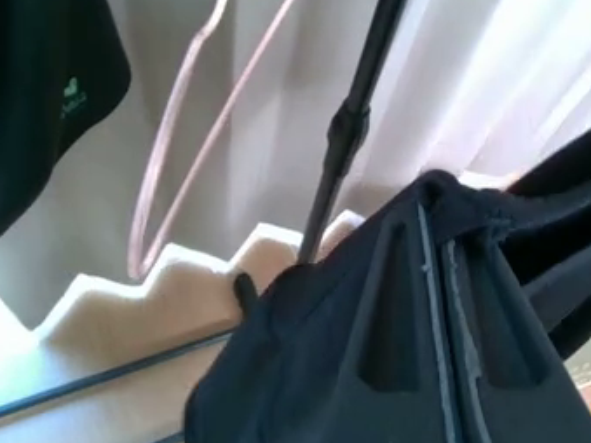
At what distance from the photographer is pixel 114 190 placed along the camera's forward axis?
3.080ft

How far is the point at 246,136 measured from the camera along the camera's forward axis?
95.3 cm

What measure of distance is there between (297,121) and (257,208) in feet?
0.96

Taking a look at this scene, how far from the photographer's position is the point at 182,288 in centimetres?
134.2

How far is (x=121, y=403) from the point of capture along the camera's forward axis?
3.929 ft

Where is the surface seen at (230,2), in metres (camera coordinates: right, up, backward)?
(-0.068, 0.245, -0.666)

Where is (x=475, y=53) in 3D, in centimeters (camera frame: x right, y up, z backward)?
(29.2, 27.5, -90.1)

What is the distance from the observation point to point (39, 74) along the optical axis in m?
0.51

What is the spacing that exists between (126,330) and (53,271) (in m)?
0.22

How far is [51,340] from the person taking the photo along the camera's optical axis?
1249 mm

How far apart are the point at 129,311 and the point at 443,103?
2.613ft

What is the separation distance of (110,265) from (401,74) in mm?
661

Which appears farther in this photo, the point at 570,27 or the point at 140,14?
the point at 570,27

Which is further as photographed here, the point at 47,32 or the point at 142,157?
the point at 142,157

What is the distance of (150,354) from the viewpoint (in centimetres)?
125.2

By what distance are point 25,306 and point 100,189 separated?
1.182ft

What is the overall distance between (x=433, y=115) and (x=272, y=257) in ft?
1.75

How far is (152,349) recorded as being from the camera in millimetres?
1257

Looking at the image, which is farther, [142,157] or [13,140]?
[142,157]

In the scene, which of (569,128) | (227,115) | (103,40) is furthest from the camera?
(569,128)

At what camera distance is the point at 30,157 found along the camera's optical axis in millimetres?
533

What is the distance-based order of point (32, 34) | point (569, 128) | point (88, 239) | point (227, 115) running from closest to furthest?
point (32, 34)
point (227, 115)
point (88, 239)
point (569, 128)

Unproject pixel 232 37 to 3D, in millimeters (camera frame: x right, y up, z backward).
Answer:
(-71, 220, -712)
